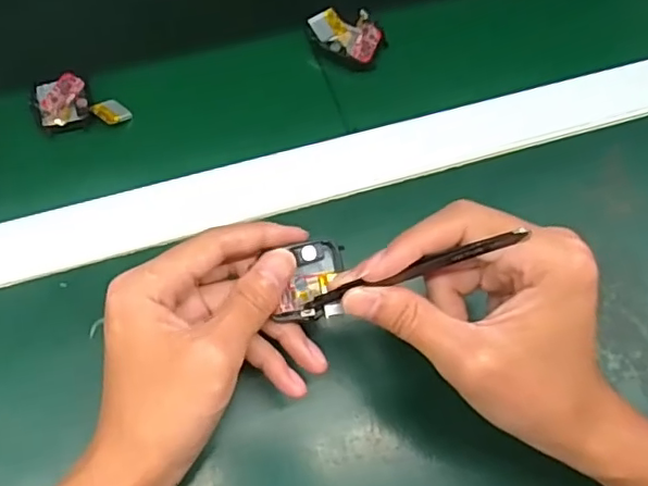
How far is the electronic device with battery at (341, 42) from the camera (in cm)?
43.1
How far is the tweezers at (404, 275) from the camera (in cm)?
27.4
